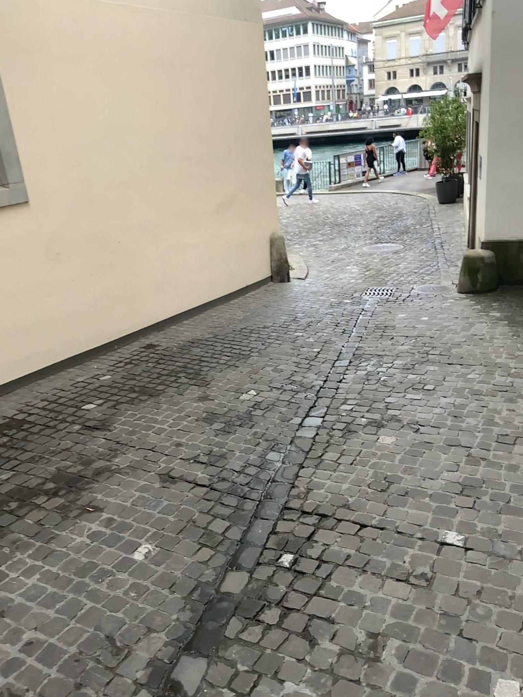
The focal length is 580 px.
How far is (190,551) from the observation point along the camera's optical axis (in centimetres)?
265

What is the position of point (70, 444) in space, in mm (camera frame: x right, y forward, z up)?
(-1225, 3752, -617)

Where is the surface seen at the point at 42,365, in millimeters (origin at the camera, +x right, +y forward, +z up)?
(-1865, 4988, -145)

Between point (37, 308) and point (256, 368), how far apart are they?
1885 mm

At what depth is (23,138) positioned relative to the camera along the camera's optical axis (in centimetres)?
464

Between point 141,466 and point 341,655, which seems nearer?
point 341,655

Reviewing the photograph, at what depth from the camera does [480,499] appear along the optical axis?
9.27 ft

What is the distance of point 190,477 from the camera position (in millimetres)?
3286

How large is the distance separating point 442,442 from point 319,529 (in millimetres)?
1108

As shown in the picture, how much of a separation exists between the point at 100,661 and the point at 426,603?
3.96 ft

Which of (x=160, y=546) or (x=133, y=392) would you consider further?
(x=133, y=392)

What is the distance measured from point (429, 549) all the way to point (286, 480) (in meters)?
0.91

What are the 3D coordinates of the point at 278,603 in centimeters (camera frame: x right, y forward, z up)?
(7, 230, -100)

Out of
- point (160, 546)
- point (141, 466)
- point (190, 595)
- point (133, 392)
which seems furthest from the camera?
point (133, 392)

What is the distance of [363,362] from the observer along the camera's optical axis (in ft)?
16.1

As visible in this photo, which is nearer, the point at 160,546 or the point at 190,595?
the point at 190,595

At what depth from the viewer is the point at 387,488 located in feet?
9.89

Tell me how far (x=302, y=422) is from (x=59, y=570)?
1.84 meters

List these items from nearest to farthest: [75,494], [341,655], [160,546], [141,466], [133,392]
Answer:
[341,655] → [160,546] → [75,494] → [141,466] → [133,392]

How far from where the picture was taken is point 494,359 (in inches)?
186

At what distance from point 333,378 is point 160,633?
2.72 metres

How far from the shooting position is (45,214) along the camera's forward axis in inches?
189

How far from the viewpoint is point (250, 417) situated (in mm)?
4049
